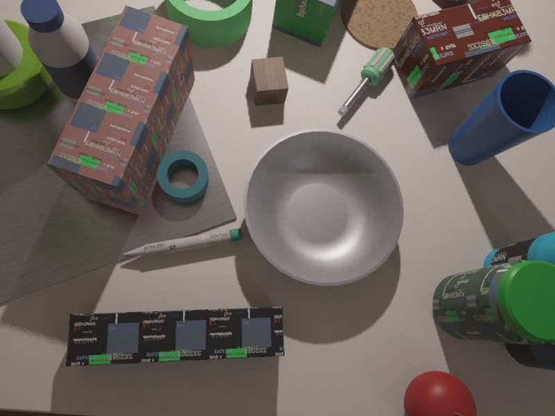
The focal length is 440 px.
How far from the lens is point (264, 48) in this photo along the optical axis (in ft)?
1.723

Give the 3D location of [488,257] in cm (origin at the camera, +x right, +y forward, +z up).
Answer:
(23.2, 48.2, -5.5)

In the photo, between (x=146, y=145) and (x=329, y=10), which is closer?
(x=146, y=145)

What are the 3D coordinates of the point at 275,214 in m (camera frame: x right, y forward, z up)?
(-0.002, 0.468, -0.007)

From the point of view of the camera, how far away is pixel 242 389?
425 millimetres

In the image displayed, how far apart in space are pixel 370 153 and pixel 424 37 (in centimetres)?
13.7

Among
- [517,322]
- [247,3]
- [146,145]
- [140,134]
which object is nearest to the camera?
[517,322]

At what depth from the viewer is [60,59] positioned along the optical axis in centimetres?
39.5

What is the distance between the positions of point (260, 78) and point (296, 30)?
0.093 m

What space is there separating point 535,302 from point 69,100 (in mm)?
489

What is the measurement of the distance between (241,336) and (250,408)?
0.080m

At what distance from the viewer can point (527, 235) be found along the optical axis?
0.502m

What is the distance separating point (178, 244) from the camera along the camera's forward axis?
1.437ft

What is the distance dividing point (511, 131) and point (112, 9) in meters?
0.456

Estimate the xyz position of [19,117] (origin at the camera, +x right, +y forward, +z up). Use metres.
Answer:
(-0.274, 0.466, 0.096)

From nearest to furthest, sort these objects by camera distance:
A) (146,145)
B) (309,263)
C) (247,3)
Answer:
(146,145) → (309,263) → (247,3)

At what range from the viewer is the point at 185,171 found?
18.56 inches

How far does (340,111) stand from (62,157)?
0.955 feet

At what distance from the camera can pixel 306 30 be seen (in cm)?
51.4

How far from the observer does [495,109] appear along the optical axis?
16.28 inches

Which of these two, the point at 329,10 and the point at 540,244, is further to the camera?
the point at 329,10

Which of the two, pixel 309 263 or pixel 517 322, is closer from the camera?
pixel 517 322

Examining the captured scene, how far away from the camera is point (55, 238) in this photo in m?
0.438
